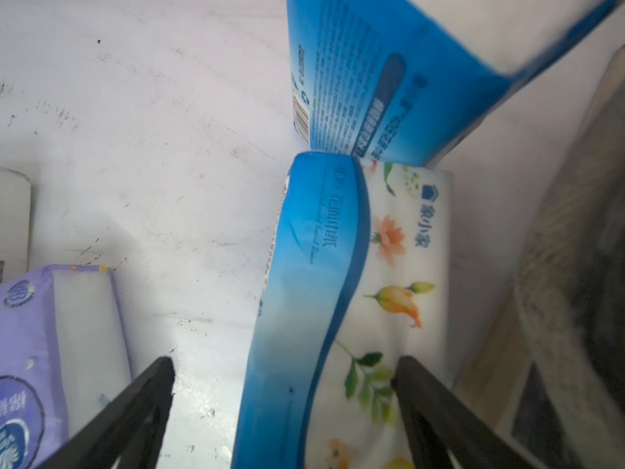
**Question:** Which side of the blue-and-white pack near column 402, row 69, right or left as the camera sees it, would you poke so that it slides farther from the lilac pack near column 22, row 358?
**Answer:** left

**Question:** If the lilac pack near column 22, row 358 is struck on the side facing away from the blue-and-white pack near column 402, row 69, which way does it get knocked from the camera's view, right or left?
**Answer:** right

**Question:** Would a depth camera at this viewpoint give the blue-and-white pack near column 402, row 69 a lesser depth reading than the lilac pack near column 22, row 358?
**Answer:** yes

**Question:** Pushing a blind up over this picture from the bottom, which disappears first: the blue-and-white pack near column 402, row 69 or the lilac pack near column 22, row 358?
**Answer:** the lilac pack

**Question:** Plotting raw top-origin pixel (x, y) centers on a standard y-up chart, which point sits nearer the chart's bottom, the blue-and-white pack near column 402, row 69 or the lilac pack near column 22, row 358?
**Answer:** the blue-and-white pack

**Question:** For the lilac pack near column 22, row 358 and the blue-and-white pack near column 402, row 69 to be equally far from the camera by moving only the lilac pack near column 22, row 358, should the lilac pack near column 22, row 358 go toward the camera or away from the camera?
**Answer:** toward the camera

